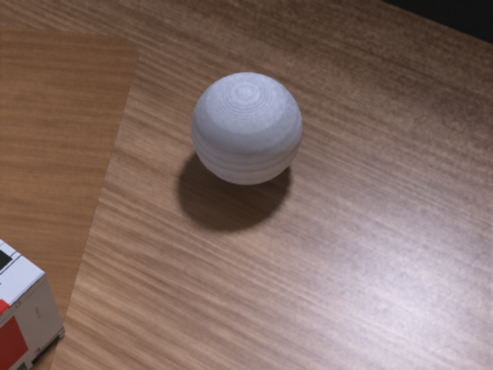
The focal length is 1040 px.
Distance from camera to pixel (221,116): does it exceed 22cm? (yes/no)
yes
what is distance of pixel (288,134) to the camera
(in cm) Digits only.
50.7
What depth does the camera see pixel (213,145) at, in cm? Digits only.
50.5
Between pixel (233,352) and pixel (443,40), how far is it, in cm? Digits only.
23.0
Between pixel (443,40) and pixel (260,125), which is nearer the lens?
pixel (260,125)
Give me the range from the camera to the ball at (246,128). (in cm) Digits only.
49.8
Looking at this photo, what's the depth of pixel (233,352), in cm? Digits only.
48.5
